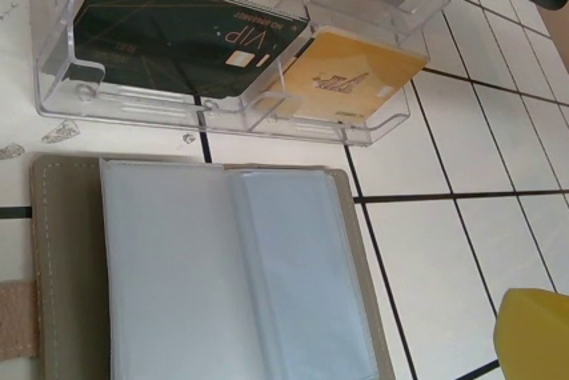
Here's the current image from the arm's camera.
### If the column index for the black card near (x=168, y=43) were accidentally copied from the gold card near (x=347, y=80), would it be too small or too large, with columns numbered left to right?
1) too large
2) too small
1

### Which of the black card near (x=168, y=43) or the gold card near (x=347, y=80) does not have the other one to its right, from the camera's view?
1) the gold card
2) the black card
1

